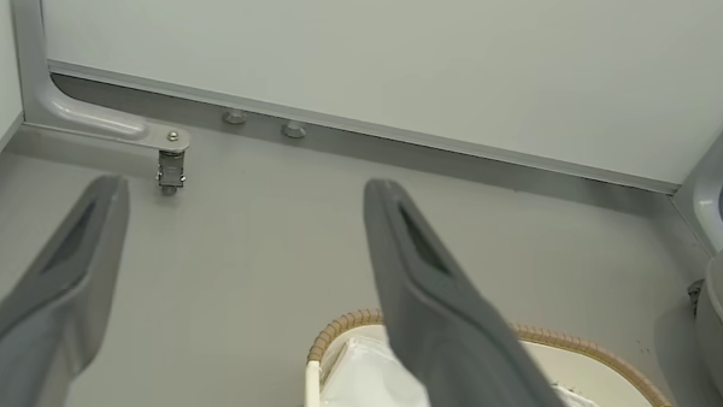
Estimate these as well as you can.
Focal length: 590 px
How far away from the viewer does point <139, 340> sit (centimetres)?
57.5

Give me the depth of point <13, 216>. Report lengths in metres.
0.633

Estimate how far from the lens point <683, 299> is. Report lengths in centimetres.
87.7

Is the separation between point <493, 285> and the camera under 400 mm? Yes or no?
No

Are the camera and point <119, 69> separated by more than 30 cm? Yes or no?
Yes

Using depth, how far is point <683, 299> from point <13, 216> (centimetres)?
86.1

